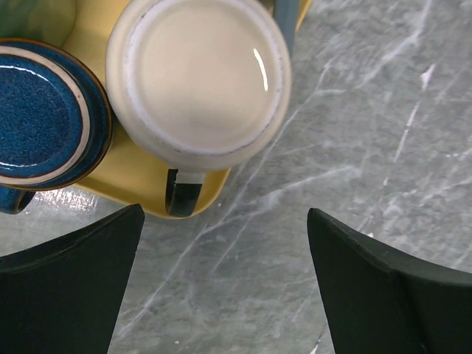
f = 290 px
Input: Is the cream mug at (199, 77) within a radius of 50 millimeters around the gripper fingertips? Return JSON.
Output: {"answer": false}
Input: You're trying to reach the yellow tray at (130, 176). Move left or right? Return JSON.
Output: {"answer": "left"}
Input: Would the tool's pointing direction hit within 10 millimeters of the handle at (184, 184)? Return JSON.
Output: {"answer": false}
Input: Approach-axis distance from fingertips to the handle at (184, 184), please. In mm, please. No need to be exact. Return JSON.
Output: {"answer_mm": 5}
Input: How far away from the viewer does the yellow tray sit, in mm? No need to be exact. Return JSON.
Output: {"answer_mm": 202}
